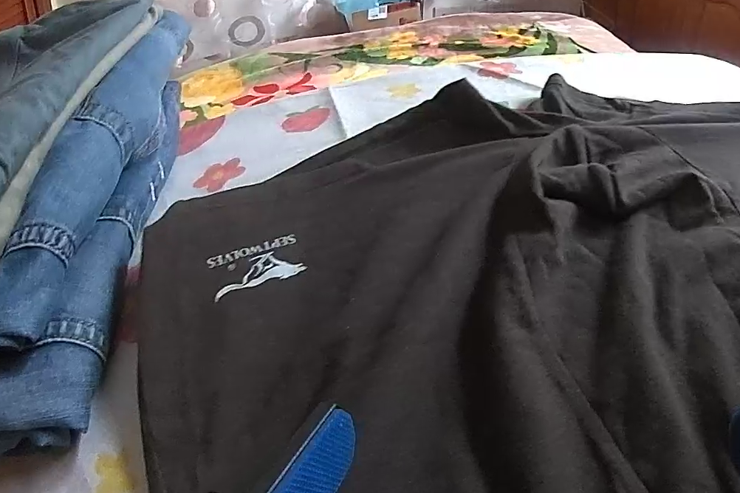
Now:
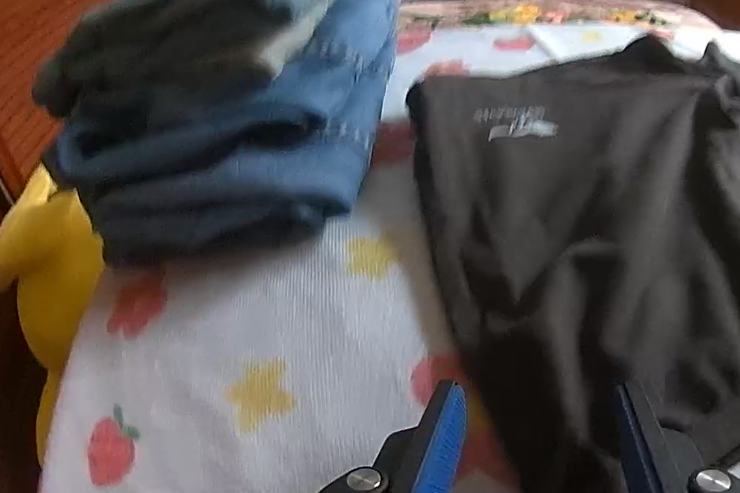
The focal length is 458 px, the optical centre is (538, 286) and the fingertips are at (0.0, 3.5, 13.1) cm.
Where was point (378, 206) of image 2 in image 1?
[116, 409]
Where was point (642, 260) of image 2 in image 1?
out of view
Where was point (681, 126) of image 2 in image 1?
[463, 238]
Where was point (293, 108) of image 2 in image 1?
out of view
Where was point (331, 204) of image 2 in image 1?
[62, 427]
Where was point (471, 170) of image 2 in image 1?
[186, 356]
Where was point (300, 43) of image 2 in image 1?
[2, 237]
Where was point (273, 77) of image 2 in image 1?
out of view
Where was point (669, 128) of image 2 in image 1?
[445, 244]
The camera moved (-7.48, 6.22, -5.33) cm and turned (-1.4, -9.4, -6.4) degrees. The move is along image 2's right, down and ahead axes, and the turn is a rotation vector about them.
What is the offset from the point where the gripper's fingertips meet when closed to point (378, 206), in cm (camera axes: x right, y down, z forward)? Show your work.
In image 1: (116, 409)
Lens distortion: too large to triangulate
Depth ≈ 19.6 cm
Right of the camera ≈ -7.3 cm
Down from the camera ≈ -3.6 cm
From the fingertips = (right, down, depth) - fingertips = (-7.3, -3.6, 19.6) - (0.0, 3.5, 13.1) = (-7.3, -7.1, 6.5) cm
Between the fingers? no
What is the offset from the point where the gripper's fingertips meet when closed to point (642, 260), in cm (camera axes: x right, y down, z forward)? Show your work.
In image 1: out of view, so can't triangulate
Depth ≈ 16.7 cm
Right of the camera = (x - centre x) * depth / focal length = (642 - 538) * 16.7 / 458 = 3.8 cm
Down from the camera = (y - centre y) * depth / focal length = (260 - 286) * 16.7 / 458 = -0.9 cm
From the fingertips = (right, down, depth) - fingertips = (3.8, -0.9, 16.7) - (0.0, 3.5, 13.1) = (3.8, -4.4, 3.6) cm
Between the fingers? no
